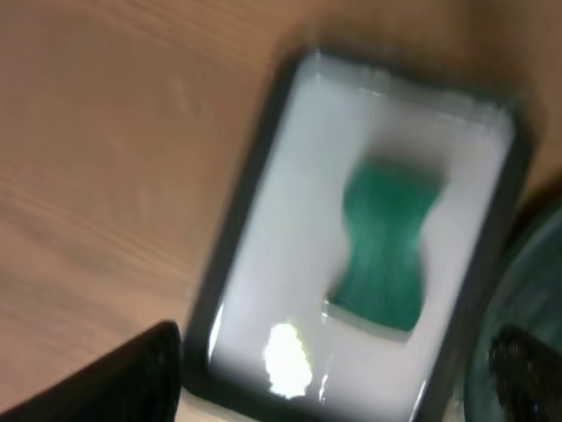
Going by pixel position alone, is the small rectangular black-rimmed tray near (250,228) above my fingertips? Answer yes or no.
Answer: yes
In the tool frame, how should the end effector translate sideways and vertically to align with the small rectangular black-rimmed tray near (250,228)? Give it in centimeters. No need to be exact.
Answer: 7 centimeters to the left / 8 centimeters down
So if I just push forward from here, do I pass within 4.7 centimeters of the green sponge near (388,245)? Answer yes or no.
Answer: no
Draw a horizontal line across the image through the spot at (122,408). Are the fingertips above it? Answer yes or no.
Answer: yes
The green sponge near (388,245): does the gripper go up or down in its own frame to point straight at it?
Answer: down
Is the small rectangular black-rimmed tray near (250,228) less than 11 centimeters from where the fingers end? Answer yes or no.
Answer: no
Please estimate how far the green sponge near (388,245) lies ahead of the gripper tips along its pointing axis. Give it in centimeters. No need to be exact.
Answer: 17 centimeters
